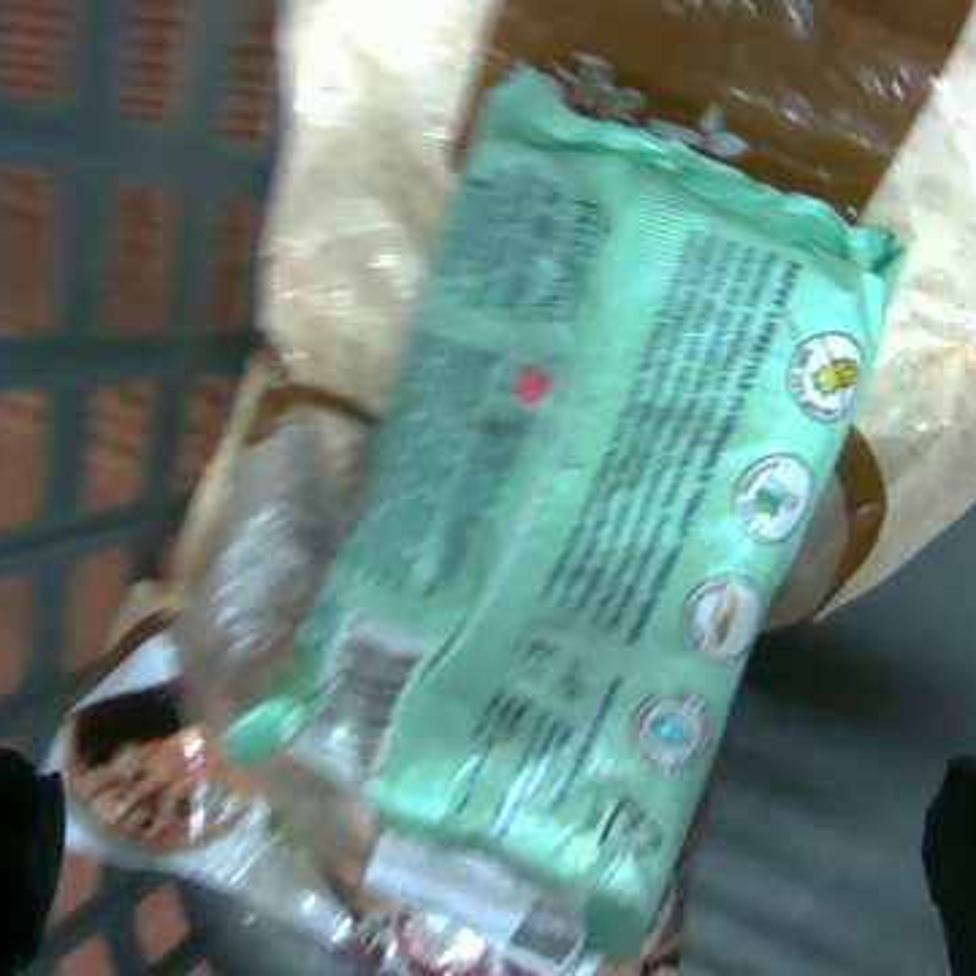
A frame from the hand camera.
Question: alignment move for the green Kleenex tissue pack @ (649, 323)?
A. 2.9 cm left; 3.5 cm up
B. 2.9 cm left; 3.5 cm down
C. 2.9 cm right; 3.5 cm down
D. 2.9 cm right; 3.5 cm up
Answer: D

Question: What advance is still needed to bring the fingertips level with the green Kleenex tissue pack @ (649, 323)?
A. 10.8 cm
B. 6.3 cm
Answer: B

